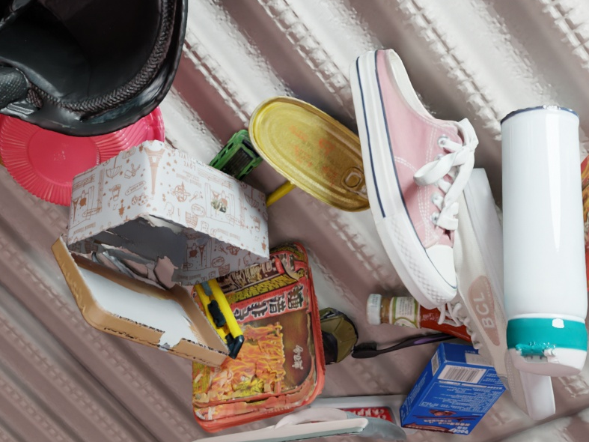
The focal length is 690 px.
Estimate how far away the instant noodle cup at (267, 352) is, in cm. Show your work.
Opposite edges: (273, 247), (271, 416)
Physical size across the line of sight: about 18.9 cm
Apparent size = sqrt((273 - 271)^2 + (416 - 247)^2) = 169 px
Depth = focal length * physical size / apparent size = 690 * 18.9 / 169 = 77.2 cm
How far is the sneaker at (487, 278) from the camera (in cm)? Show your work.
Opposite edges: (472, 172), (549, 416)
Physical size across the line of sight: about 24.5 cm
Apparent size = sqrt((549 - 472)^2 + (416 - 172)^2) = 256 px
Depth = focal length * physical size / apparent size = 690 * 24.5 / 256 = 66.0 cm
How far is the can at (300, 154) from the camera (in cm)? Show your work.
Opposite edges: (249, 140), (359, 140)
Physical size across the line of sight: about 10.8 cm
Apparent size = 359 - 249 = 110 px
Depth = focal length * physical size / apparent size = 690 * 10.8 / 110 = 67.7 cm
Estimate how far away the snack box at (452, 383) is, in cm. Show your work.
Opposite edges: (471, 346), (418, 429)
Physical size across the line of sight: about 11.0 cm
Apparent size = sqrt((471 - 418)^2 + (429 - 346)^2) = 98 px
Depth = focal length * physical size / apparent size = 690 * 11.0 / 98 = 77.4 cm
